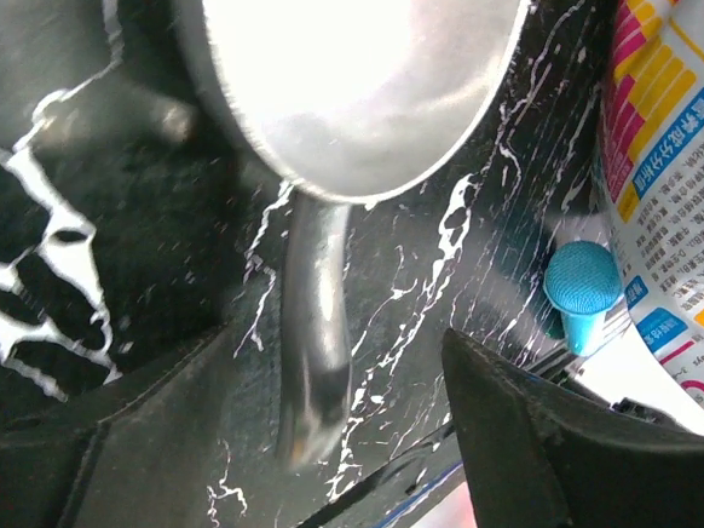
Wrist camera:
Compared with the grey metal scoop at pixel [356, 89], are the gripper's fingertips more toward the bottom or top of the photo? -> bottom
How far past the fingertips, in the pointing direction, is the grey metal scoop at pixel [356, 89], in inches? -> approx. 0.7 in
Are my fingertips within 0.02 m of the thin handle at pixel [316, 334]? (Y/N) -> N
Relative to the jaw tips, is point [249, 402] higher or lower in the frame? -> lower
